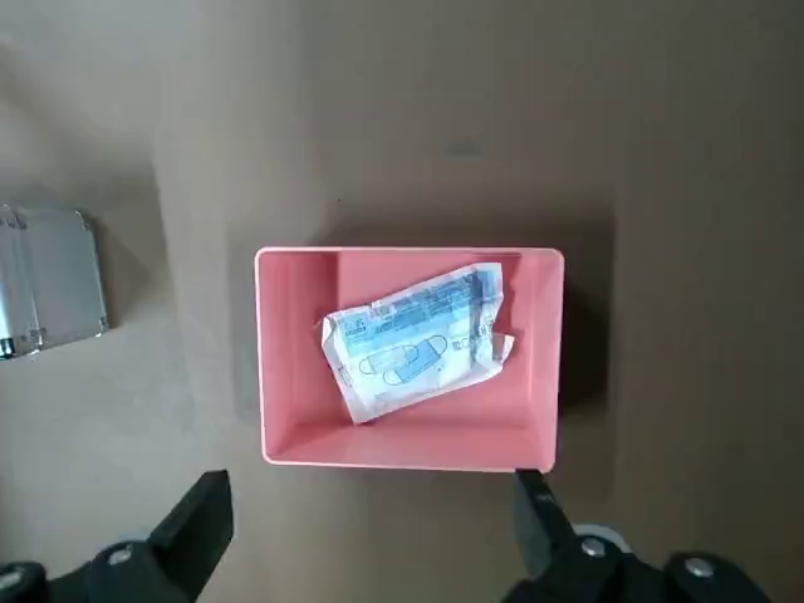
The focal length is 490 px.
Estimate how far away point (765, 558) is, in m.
0.618
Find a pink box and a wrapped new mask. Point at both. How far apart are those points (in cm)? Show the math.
Pink box: at (407, 460), depth: about 54.0 cm
Wrapped new mask: at (420, 341), depth: about 58.6 cm
Gap in the image plane: about 13.0 cm
Depth gap = 58.6 - 54.0 = 4.6 cm
Distance = sqrt(gap in the image plane^2 + depth gap^2) = sqrt(13.0^2 + 4.6^2) = 13.8 cm
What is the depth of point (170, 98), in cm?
60.1
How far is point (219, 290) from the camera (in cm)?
62.8
